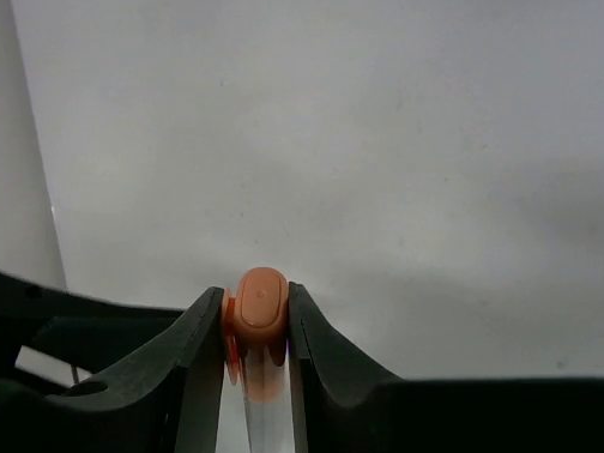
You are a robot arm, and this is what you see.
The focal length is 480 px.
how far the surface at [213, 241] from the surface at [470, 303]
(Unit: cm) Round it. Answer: About 19 cm.
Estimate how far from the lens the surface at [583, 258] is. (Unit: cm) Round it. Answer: About 17 cm.
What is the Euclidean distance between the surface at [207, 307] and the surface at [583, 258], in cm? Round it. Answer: About 13 cm.
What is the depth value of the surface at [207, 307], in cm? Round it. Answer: About 12 cm.
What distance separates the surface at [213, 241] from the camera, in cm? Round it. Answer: About 34 cm.
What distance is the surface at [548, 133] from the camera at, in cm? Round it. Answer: About 17 cm.
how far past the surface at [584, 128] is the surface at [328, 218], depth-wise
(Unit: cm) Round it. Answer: About 9 cm.
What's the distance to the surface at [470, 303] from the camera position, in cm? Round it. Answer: About 20 cm.
